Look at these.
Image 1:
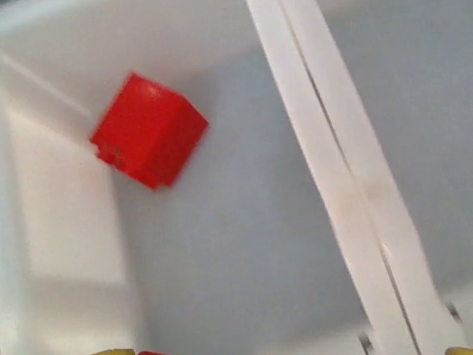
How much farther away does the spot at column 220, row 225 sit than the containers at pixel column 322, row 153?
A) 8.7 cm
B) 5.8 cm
A

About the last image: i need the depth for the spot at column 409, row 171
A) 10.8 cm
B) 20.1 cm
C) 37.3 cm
B

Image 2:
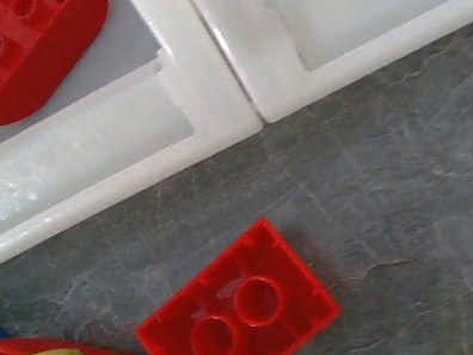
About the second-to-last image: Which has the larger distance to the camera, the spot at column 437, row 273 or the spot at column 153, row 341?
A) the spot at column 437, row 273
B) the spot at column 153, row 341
B

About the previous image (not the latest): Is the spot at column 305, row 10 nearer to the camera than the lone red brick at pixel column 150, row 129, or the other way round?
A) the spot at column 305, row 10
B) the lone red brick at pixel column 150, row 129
A

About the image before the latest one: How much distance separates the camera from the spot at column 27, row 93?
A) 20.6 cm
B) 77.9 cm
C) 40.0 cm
A

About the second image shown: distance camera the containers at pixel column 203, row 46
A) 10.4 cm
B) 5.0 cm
A

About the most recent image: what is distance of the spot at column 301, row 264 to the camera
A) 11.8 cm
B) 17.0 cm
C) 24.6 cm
A

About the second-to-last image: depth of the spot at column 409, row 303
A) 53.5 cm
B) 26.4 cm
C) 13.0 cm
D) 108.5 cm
C

